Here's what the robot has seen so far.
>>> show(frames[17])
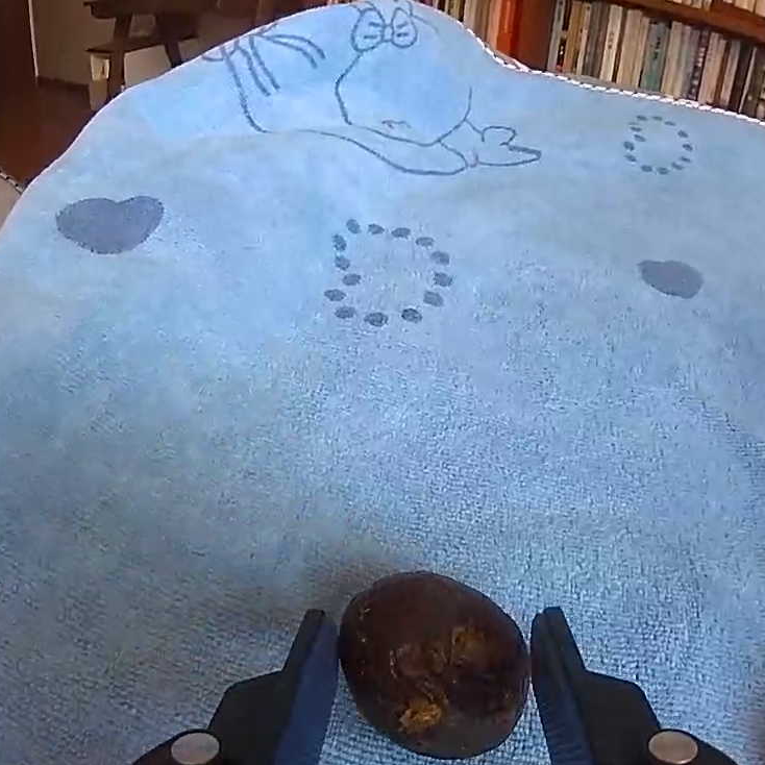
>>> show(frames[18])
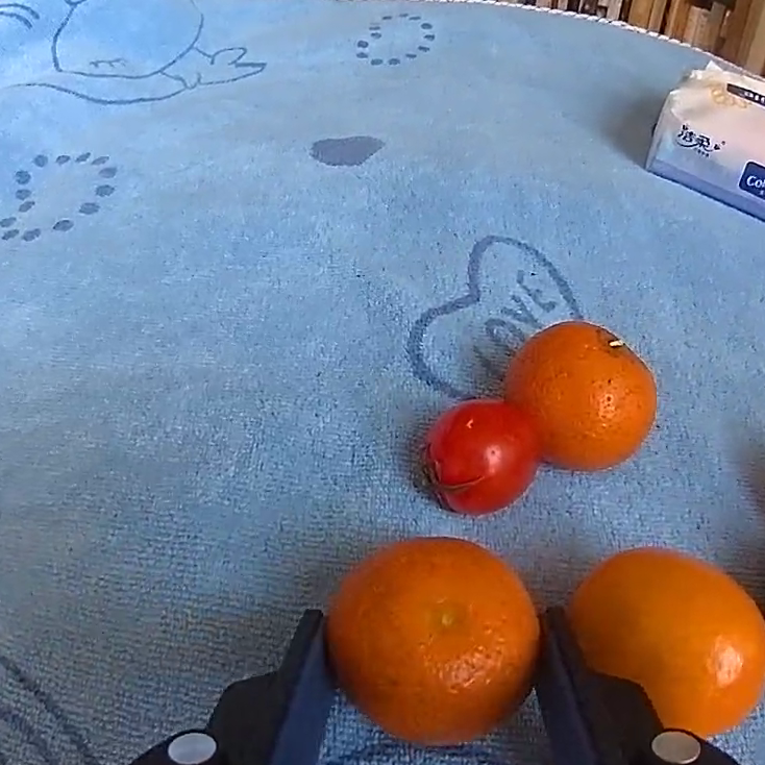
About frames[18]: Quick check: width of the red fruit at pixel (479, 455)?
About 2.8 centimetres
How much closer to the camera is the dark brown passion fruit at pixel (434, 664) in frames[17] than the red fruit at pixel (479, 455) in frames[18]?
3.0 centimetres
